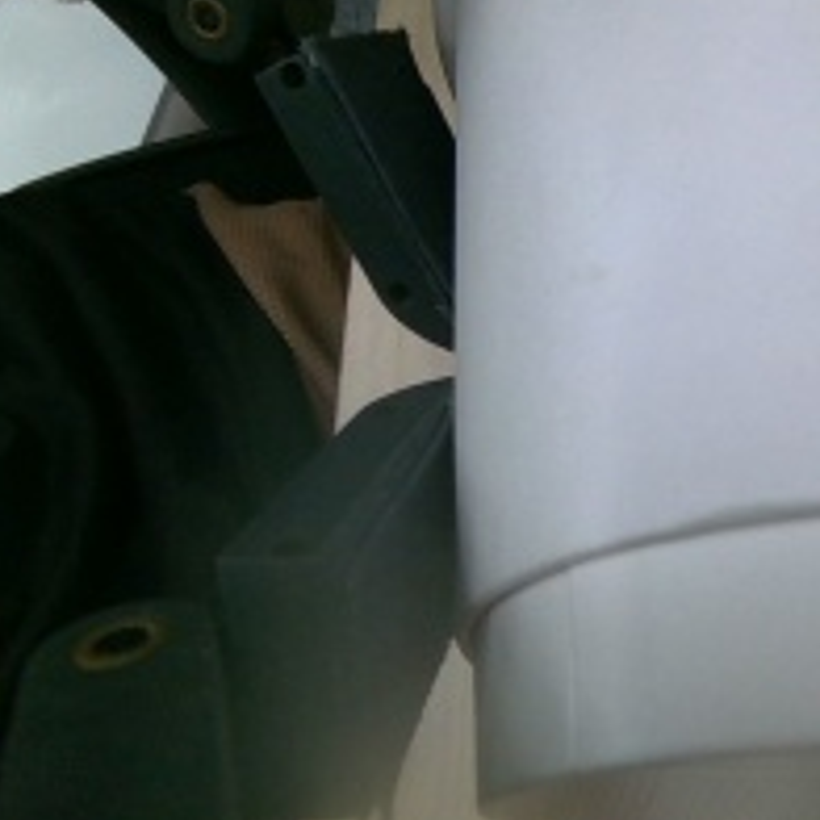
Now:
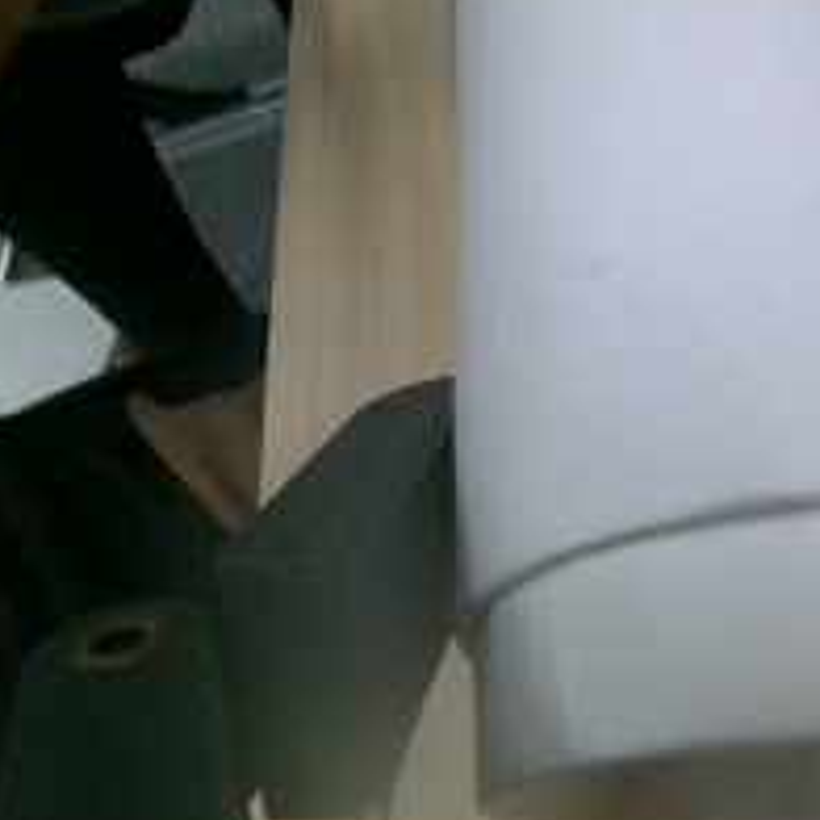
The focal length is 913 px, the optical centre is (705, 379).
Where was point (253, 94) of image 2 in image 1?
out of view
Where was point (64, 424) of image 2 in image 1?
[134, 209]
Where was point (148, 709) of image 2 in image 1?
on the gripper
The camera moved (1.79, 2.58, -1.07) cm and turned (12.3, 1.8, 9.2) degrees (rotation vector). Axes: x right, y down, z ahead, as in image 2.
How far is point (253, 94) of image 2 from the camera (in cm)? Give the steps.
In image 1: out of view, so can't triangulate
Depth by eye: about 131.6 cm
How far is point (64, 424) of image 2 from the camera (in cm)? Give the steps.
In image 1: (134, 209)
Lens distortion: small
Without the rotation = (134, 209) rotated by (-12.3, -1.8, -9.2) degrees = (92, 501)
Shift in y = 501 - 424 = 77 px
Pixels from centre = 501 - 379 = 122 px
Depth = (focal length * move down - pixels from centre * move ahead) / shift = (913 * 2.58 - 122 * (-1.07)) / 77 = (2355.54 - (-130.54)) / 77 = 2486.08 / 77 = 32.3 cm
